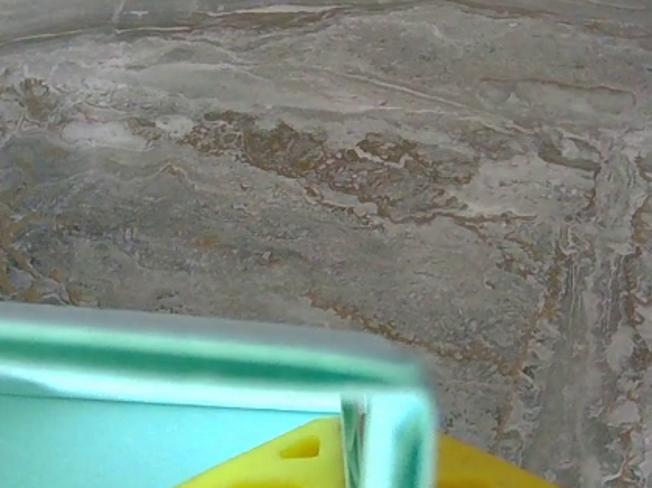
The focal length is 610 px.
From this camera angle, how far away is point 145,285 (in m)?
0.218

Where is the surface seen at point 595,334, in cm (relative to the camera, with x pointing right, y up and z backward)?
(9.0, -3.0, -20.1)

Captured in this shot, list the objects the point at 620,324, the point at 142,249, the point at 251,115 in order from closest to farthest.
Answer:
the point at 620,324, the point at 142,249, the point at 251,115

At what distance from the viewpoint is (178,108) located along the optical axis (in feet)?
0.887

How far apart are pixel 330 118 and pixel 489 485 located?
0.210 meters

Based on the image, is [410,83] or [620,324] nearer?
[620,324]

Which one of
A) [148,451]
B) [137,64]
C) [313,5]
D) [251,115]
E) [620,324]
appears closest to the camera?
[148,451]

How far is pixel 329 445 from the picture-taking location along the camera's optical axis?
8.3 cm

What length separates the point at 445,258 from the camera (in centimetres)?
22.0

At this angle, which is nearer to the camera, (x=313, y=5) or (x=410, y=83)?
(x=410, y=83)

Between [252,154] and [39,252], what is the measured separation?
0.089m

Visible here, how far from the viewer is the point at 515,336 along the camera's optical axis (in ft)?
0.661

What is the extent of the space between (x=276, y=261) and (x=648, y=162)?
157 millimetres

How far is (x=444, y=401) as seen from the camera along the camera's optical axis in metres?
0.190

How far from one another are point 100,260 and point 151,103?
84 mm

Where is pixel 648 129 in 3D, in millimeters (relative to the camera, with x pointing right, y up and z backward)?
(139, 49, -254)

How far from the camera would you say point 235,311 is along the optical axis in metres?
0.211

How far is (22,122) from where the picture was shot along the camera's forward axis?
26.8 cm

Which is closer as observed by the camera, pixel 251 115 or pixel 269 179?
pixel 269 179

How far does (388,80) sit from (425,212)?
0.255ft

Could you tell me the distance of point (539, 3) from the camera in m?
0.308

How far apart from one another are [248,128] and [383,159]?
0.198 ft

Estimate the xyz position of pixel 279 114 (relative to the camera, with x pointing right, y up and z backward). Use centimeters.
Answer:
(-2.0, 5.7, -26.6)
